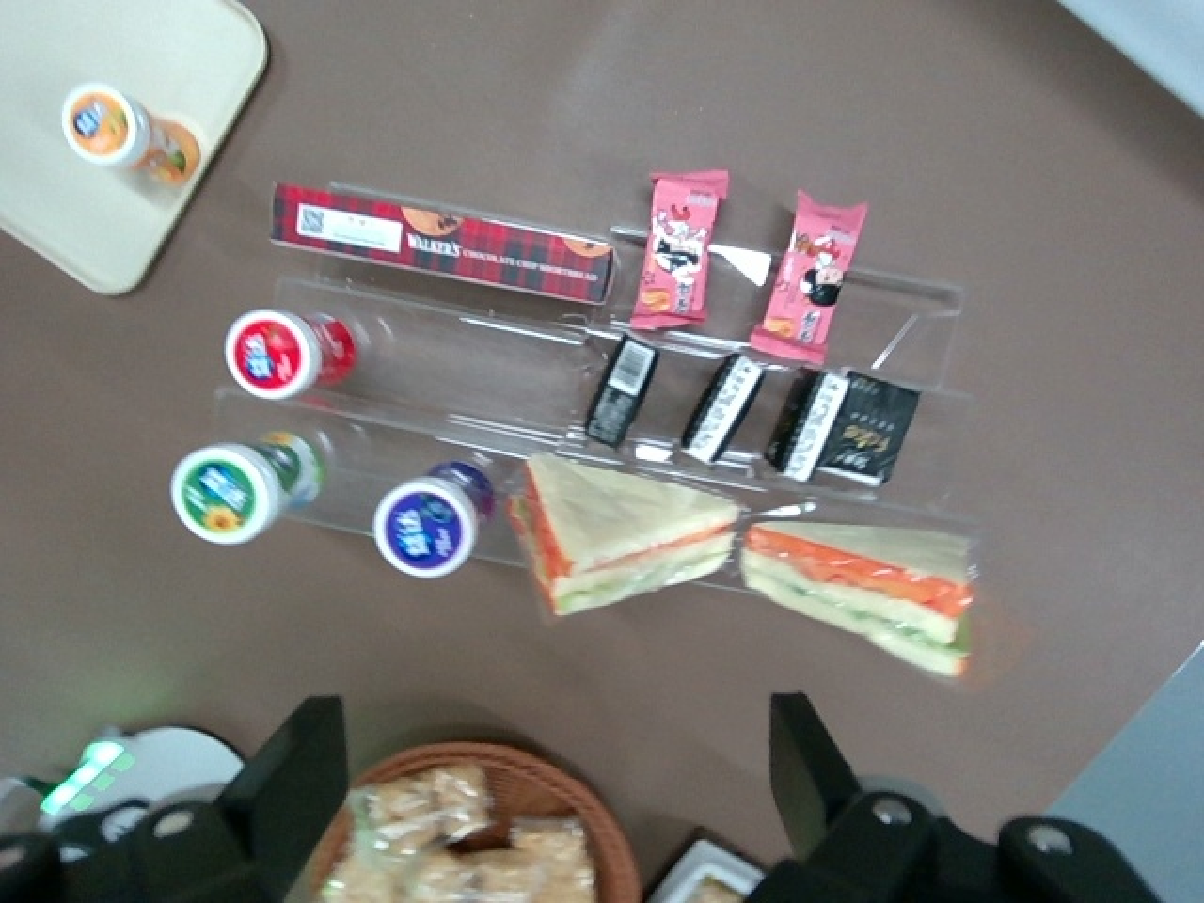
- Between the pink snack pack at <796, 324> and the wicker snack basket at <529, 785>, what's the distance? Measure in inches. No need to be exact. Number only.
= 18
- Estimate the physical length of the sandwich at <608, 535> from the picture. Measure in inches. No need to be exact. Number only.
= 5
